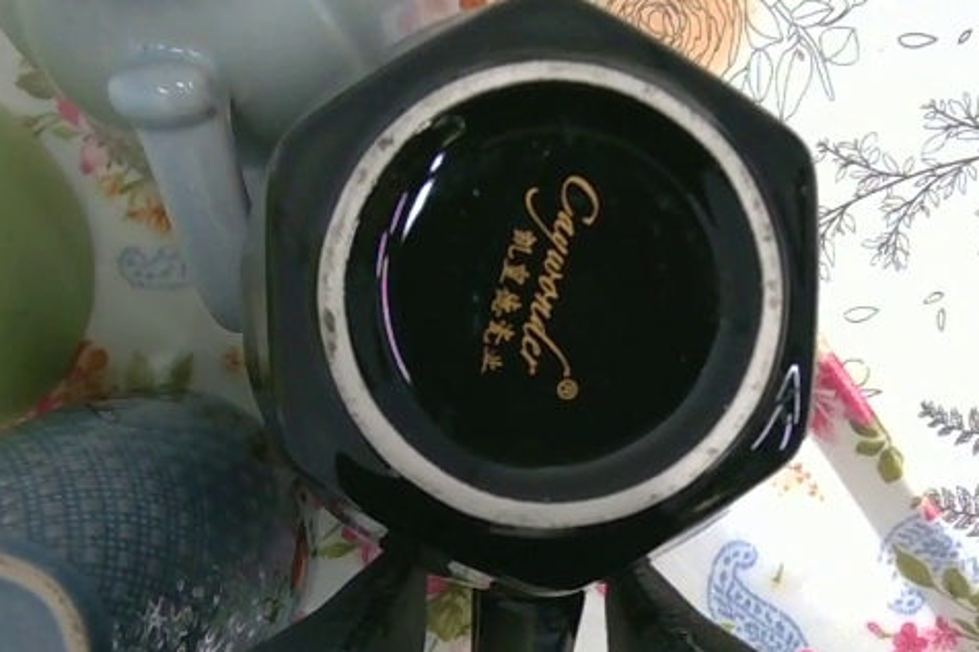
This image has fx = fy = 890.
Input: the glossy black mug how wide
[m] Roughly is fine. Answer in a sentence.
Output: Edge to edge, the glossy black mug spans 0.06 meters.
